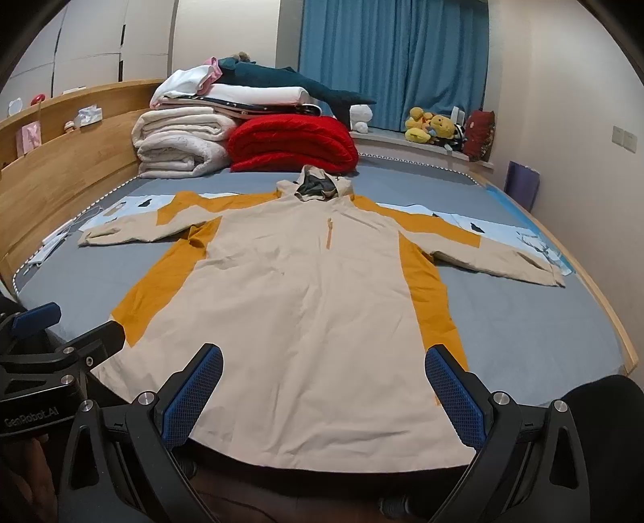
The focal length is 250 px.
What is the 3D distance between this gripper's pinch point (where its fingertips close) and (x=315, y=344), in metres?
0.218

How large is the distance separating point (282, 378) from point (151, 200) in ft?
3.008

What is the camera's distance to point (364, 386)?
11.55 inches

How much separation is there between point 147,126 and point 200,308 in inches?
48.50

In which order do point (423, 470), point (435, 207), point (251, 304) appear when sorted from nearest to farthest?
point (423, 470)
point (251, 304)
point (435, 207)

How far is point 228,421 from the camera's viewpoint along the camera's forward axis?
24.4 cm

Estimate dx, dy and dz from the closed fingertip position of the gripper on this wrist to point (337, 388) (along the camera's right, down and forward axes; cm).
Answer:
(1.7, 10.9, 16.2)

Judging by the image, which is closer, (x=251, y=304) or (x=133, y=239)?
(x=251, y=304)

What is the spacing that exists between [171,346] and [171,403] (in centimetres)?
30.8

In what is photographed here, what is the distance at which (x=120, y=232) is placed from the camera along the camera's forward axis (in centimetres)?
58.1

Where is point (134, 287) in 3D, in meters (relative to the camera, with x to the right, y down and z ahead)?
(-0.371, 0.030, 0.386)

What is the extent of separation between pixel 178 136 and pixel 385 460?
1327 mm

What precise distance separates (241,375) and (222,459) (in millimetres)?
116

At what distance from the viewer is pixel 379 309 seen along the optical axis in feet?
1.322

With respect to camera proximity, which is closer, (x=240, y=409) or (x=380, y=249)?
(x=240, y=409)

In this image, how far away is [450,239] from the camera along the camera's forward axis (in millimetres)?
623

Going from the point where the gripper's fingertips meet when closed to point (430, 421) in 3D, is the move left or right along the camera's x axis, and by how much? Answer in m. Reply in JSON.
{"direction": "right", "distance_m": 0.134}

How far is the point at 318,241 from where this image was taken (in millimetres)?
572

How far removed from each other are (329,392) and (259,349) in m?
0.111

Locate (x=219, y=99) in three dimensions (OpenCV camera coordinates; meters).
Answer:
(-0.495, -0.832, 0.904)

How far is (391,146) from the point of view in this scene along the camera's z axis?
1365 mm

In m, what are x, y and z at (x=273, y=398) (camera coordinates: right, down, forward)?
(-0.062, 0.154, 0.274)

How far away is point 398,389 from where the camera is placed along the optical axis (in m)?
0.289

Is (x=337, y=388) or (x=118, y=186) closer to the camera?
(x=337, y=388)

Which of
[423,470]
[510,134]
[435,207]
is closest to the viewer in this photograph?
[423,470]

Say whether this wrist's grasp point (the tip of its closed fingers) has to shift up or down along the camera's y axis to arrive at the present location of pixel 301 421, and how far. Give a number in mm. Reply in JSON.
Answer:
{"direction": "down", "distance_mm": 139}

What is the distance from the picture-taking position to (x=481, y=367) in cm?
32.0
